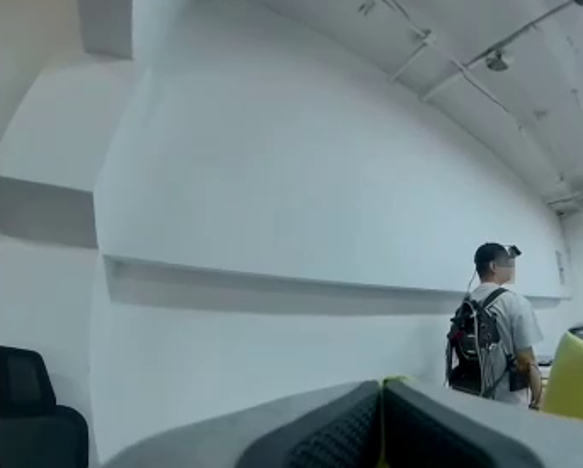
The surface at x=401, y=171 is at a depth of 149 centimetres.
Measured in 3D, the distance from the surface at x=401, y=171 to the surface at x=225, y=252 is 115 centimetres.
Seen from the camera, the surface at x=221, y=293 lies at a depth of 111 centimetres.
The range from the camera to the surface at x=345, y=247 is 119 centimetres.
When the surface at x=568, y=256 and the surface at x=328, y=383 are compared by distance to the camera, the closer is the surface at x=328, y=383.
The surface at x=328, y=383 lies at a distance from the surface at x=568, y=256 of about 467 centimetres.
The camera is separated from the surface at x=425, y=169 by 159 centimetres.
